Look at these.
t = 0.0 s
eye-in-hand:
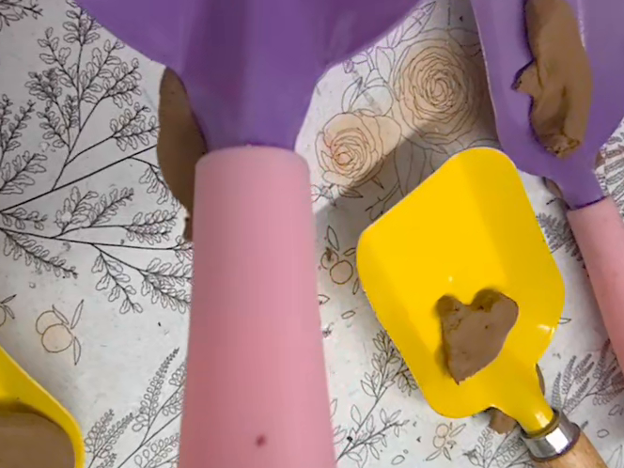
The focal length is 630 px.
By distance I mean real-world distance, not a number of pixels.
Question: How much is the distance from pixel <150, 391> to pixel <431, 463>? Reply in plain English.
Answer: Roughly 11.1 cm in a straight line.

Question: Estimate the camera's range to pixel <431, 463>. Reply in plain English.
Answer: Estimated at 25.4 cm.

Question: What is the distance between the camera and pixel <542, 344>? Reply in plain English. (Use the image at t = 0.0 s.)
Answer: Around 25.9 cm.

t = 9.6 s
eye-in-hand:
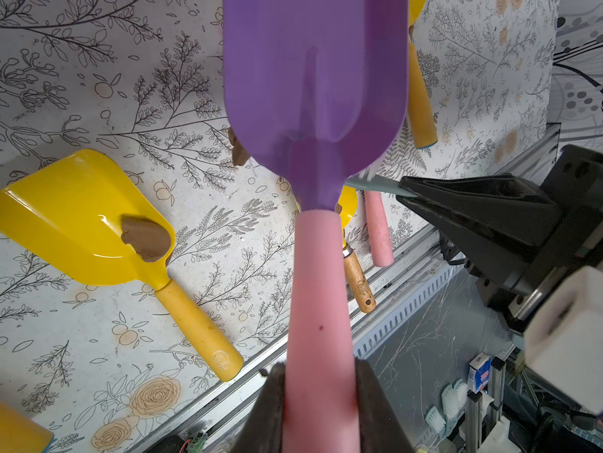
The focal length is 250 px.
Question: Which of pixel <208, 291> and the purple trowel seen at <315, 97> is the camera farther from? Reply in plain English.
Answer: pixel <208, 291>

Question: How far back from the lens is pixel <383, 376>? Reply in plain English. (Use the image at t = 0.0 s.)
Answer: Its depth is about 24.6 cm.

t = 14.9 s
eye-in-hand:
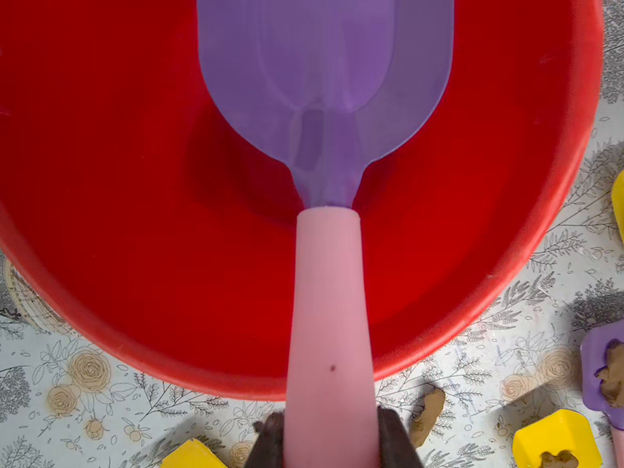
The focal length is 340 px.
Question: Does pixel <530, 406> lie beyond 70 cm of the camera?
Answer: Nope

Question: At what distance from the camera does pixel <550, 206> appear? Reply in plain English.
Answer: That's 11.4 cm.

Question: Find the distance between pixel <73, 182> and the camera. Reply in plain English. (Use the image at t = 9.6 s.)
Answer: Pixel <73, 182> sits about 16.3 cm away.

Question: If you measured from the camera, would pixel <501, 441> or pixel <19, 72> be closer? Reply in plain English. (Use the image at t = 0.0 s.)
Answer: Pixel <19, 72> is closer to the camera.

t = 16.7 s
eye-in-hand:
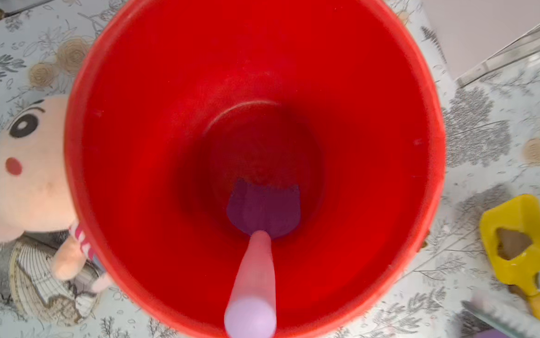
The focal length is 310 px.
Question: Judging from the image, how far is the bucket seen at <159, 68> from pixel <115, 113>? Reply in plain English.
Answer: It's about 4.2 cm.

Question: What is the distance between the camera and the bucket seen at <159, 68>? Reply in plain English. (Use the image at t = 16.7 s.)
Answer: I'd say 21.1 cm.

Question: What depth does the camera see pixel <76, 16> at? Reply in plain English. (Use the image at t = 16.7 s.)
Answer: Maybe 36.2 cm.

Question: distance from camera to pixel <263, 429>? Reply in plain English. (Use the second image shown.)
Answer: About 6.5 cm.

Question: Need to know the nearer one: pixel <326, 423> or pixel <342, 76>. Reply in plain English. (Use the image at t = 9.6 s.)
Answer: The nearer one is pixel <326, 423>.

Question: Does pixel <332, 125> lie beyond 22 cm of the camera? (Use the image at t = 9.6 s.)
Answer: Nope

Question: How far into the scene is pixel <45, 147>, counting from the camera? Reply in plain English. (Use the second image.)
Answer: I'd say 16.9 cm.

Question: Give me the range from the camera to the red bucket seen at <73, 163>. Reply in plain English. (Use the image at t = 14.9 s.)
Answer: Around 14.4 cm.

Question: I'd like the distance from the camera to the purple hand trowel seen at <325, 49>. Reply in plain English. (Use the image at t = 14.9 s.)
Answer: It's roughly 10.3 cm from the lens.

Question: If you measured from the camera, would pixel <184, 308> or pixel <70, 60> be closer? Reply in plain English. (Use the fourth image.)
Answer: Should be pixel <184, 308>.

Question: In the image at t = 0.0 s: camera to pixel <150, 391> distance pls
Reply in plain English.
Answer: Somewhere near 21.6 cm.

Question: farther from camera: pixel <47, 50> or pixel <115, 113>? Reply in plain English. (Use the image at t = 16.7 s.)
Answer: Pixel <47, 50> lies farther out.

